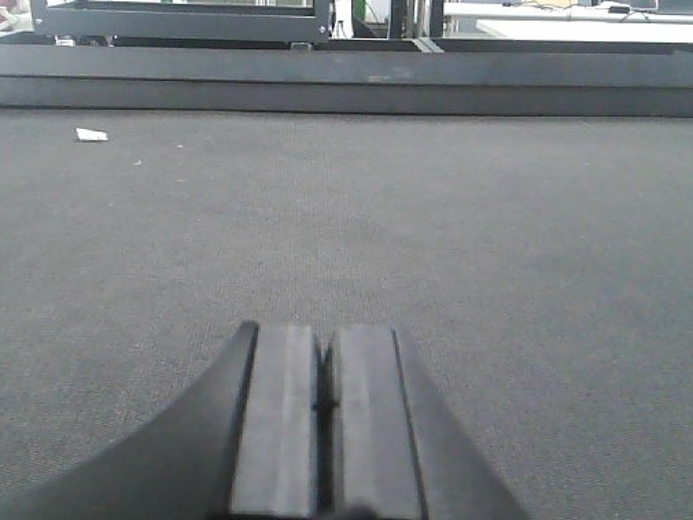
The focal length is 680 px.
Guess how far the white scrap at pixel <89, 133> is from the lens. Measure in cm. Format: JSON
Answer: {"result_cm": 75}
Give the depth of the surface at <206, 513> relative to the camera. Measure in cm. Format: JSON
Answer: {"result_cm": 6}
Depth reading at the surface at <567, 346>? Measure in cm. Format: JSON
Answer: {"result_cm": 40}
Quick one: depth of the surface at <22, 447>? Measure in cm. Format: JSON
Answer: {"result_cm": 30}
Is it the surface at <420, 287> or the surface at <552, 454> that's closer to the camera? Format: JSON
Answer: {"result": "surface at <552, 454>"}
